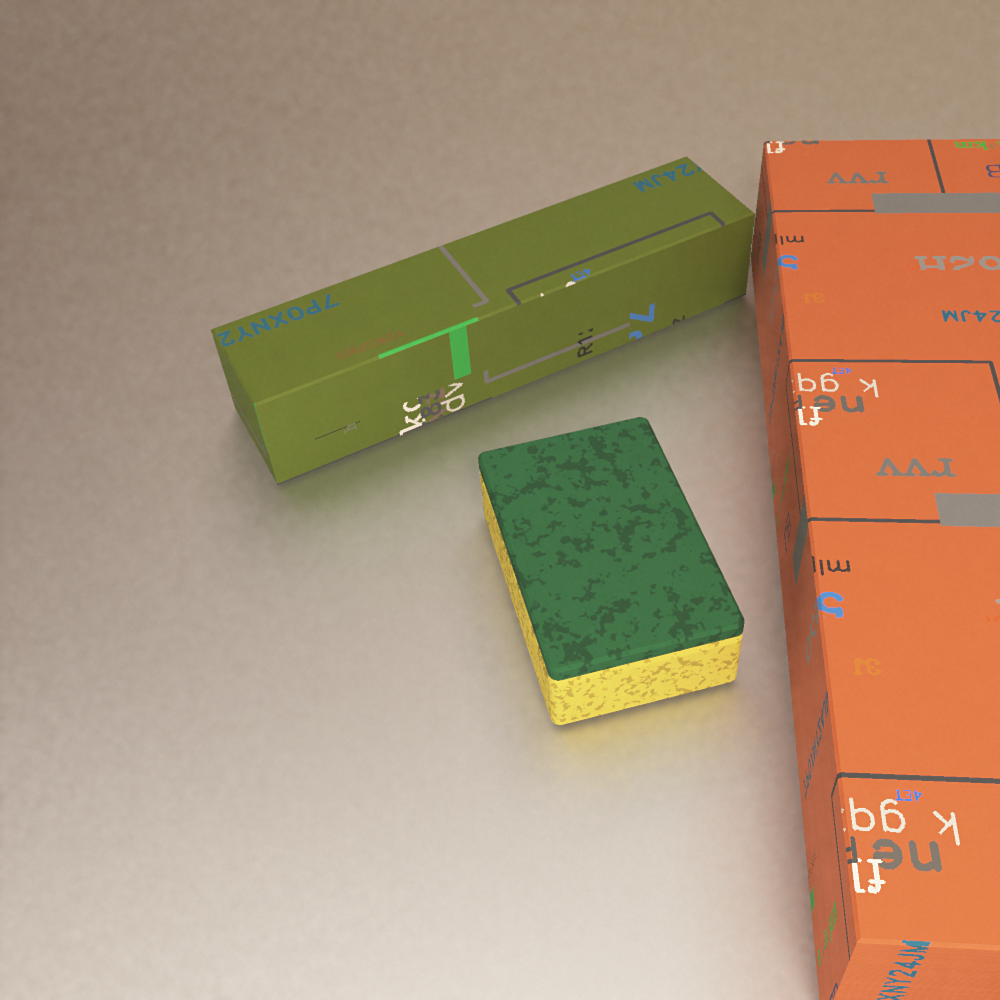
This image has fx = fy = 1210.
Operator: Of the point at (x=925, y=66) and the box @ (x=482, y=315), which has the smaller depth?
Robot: The box @ (x=482, y=315).
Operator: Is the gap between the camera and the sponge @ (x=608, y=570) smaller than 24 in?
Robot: Yes.
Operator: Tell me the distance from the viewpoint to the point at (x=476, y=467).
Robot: 16.7 in.
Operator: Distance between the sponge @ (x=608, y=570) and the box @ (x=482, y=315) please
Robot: 4.4 in.
